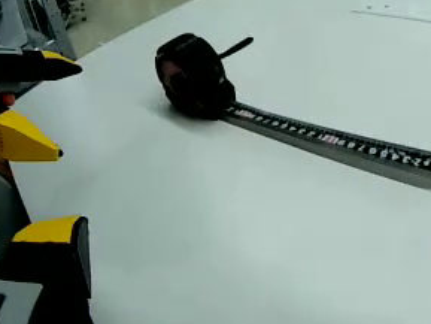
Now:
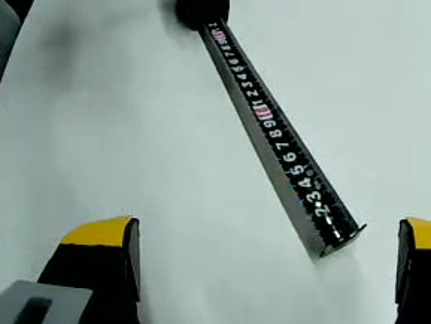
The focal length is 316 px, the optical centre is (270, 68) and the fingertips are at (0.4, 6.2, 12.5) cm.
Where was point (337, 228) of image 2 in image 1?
out of view
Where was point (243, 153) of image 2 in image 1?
[339, 172]
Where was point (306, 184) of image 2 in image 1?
[395, 157]
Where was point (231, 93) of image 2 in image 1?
[297, 145]
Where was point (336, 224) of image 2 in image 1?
out of view
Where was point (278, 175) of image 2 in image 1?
[375, 165]
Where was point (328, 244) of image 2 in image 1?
out of view
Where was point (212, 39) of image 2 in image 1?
[240, 119]
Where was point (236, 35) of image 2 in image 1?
[255, 107]
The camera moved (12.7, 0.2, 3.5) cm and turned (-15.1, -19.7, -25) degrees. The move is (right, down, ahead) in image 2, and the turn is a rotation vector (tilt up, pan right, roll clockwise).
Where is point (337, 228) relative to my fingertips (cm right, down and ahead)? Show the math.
Same point in image 1: out of view, so can't triangulate
Depth ≈ 14.8 cm
Right of the camera ≈ 3.6 cm
Down from the camera ≈ 8.4 cm
Offset = (right, down, depth) − fingertips = (3.6, 8.4, 14.8) − (0.4, 6.2, 12.5) = (3.2, 2.2, 2.3) cm
Between the fingers? no
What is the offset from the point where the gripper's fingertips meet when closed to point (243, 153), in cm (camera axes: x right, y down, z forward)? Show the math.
Same point in image 1: (339, 172)
Lens distortion: small
Corrected for the turn = (339, 172) rotated by (15.1, 19.7, 25) degrees = (417, 138)
Parallax in x = 417 − 243 = 174 px
Pixels from centre = 417 − 270 = 147 px
Depth = (focal length × move right − pixels from centre × move ahead) ÷ parallax = (316 × 12.7 − 147 × 3.5) ÷ 174 = (4013.2 − 514.5) ÷ 174 = 3498.7 ÷ 174 = 20.1 cm
Right of the camera = (x − centre x) × depth ÷ focal length = (243 − 270) × 20.1 ÷ 316 = -1.7 cm
Down from the camera = (y − centre y) × depth ÷ focal length = (153 − 68) × 20.1 ÷ 316 = 5.4 cm
Offset = (right, down, depth) − fingertips = (-1.7, 5.4, 20.1) − (0.4, 6.2, 12.5) = (-2.1, -0.8, 7.6) cm
Between the fingers? no
